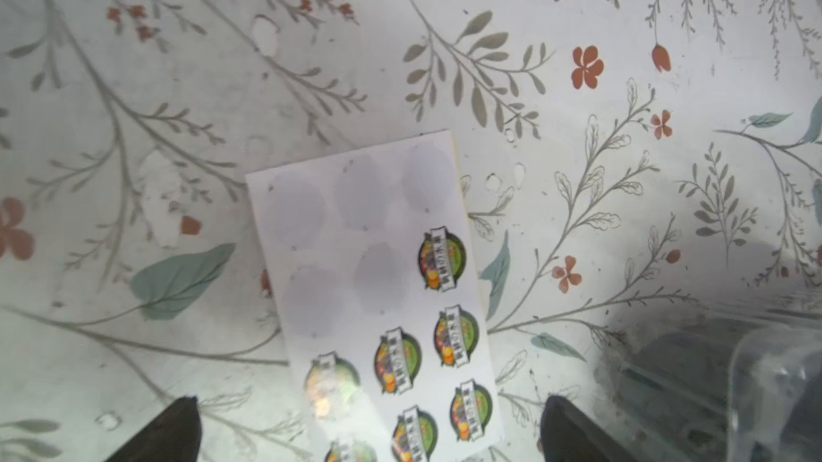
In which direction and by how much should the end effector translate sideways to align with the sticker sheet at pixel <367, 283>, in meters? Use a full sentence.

The left/right displacement of the sticker sheet at pixel <367, 283> relative to the tool tip is 0.004 m left.

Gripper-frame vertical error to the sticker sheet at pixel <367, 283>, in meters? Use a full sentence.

The tool-frame vertical offset from the gripper line to the sticker sheet at pixel <367, 283> comes out to 0.011 m up.

